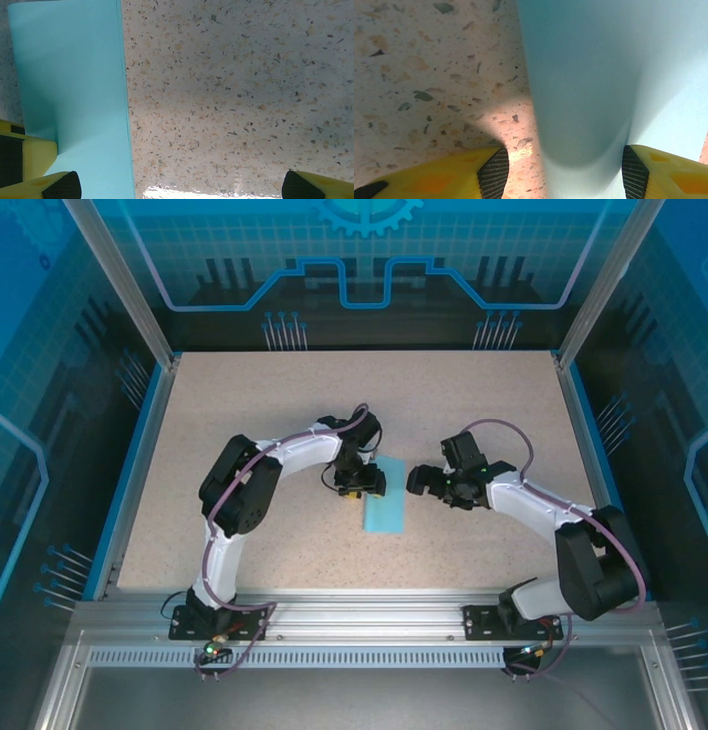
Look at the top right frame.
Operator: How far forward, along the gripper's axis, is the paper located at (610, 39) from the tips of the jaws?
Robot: 0.8 centimeters from the fingertips.
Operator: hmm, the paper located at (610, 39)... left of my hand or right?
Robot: Hmm, right.
